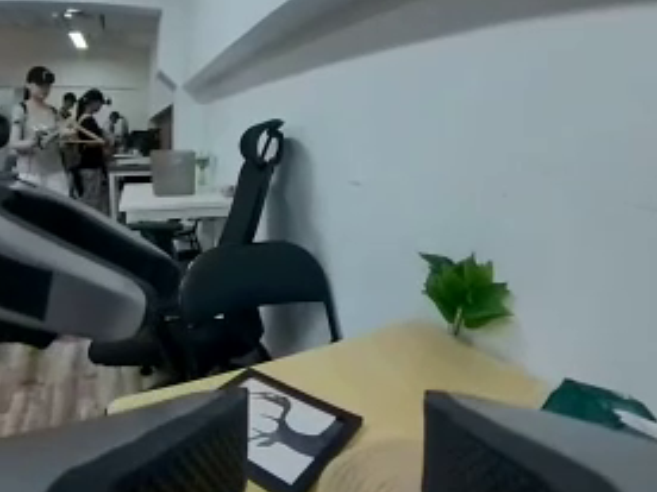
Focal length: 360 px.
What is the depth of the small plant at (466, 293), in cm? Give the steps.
Actual size: about 12.3 cm
Edge pixels: (464, 257), (469, 326)
Size in the image = sqrt((469 - 464)^2 + (326 - 257)^2) = 69 px
Distance from the camera = focal length * actual size / size in the image = 360 * 12.3 / 69 = 64.2 cm
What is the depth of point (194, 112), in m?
2.878
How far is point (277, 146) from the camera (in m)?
1.304
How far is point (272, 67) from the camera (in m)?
1.442
